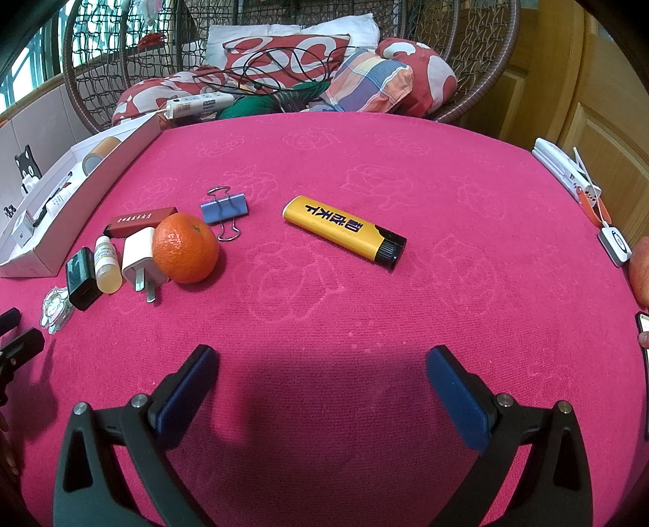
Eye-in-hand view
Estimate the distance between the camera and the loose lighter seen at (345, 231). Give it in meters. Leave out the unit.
0.144
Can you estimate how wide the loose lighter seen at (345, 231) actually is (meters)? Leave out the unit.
0.021
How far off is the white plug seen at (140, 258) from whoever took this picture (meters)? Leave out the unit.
0.115
